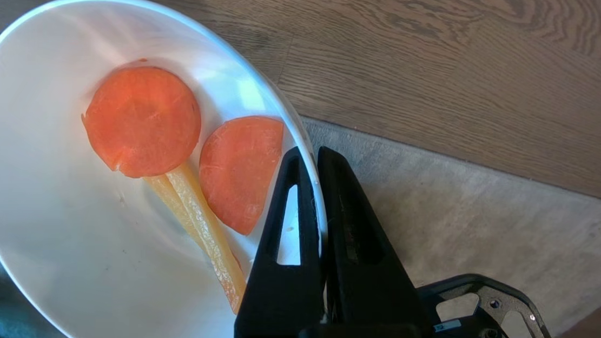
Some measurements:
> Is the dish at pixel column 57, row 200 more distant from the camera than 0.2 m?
No
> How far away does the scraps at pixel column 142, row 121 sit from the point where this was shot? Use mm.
125 mm
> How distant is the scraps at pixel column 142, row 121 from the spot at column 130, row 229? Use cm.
5.2 cm
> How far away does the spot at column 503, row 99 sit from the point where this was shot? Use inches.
27.3 in
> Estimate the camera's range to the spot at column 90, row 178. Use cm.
13.7 cm
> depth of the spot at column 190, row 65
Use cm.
12.1 cm
